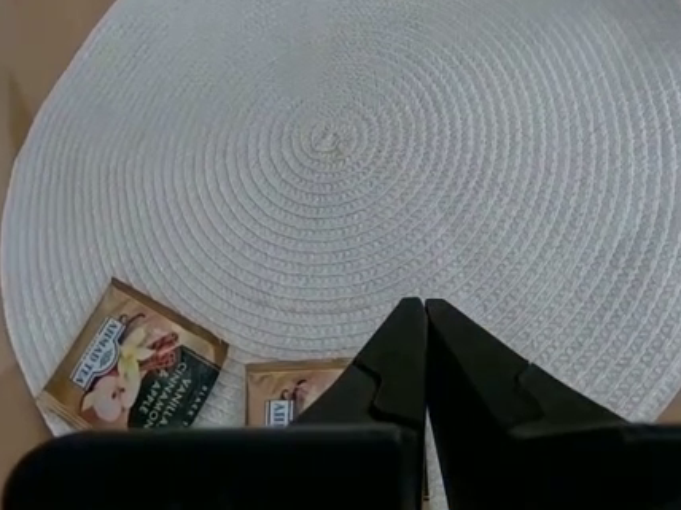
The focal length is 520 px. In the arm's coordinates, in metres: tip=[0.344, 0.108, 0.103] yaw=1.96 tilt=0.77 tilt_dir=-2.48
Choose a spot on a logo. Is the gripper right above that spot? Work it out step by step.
Logo: pixel (97, 361)
Where the gripper would land: (476, 373)
Error right in the picture ≈ -0.167 m
Error up in the picture ≈ 0.008 m
Picture right, in the arm's axes = (cos(yaw), sin(yaw)) = (cos(1.96), sin(1.96)) = (-0.379, 0.925)
Picture up, in the arm's axes = (-sin(yaw), cos(yaw)) = (-0.925, -0.379)
Move = error right × picture right + error up × picture up = -0.167 × (-0.379, 0.925) + 0.008 × (-0.925, -0.379) = (0.056, -0.158) m
New position = tip + move = (0.344, 0.108) + (0.056, -0.158) = (0.400, -0.050) m
Length of the move = √(0.056² + (-0.158)²) = 0.168 m
Lined up (within 0.02 m)? 0.168 ≥ 0.02, so no
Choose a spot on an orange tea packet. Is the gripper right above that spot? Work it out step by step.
Orange tea packet: pixel (134, 378)
Where the gripper would land: (476, 373)
Error right in the picture ≈ -0.148 m
Error up in the picture ≈ 0.000 m
Picture right, in the arm's axes = (cos(yaw), sin(yaw)) = (cos(1.96), sin(1.96)) = (-0.379, 0.925)
Picture up, in the arm's axes = (-sin(yaw), cos(yaw)) = (-0.925, -0.379)
Move = error right × picture right + error up × picture up = -0.148 × (-0.379, 0.925) + 0.000 × (-0.925, -0.379) = (0.056, -0.137) m
New position = tip + move = (0.344, 0.108) + (0.056, -0.137) = (0.400, -0.029) m
Length of the move = √(0.056² + (-0.137)²) = 0.148 m
Lined up (within 0.02 m)? 0.148 ≥ 0.02, so no
